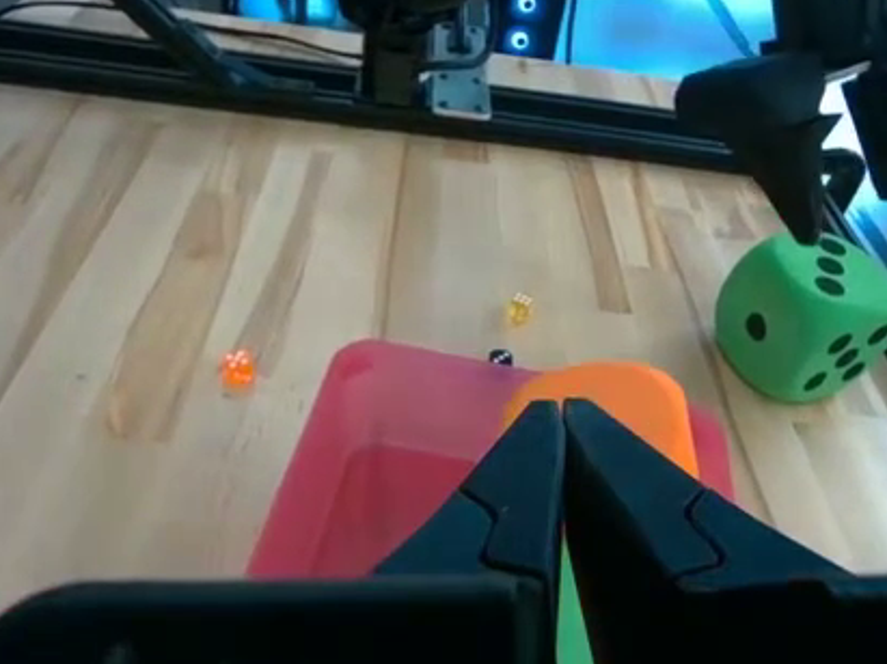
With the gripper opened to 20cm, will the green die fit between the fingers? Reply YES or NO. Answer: YES.
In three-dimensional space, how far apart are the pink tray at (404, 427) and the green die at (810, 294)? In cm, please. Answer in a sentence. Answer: I'd say 23.8cm.
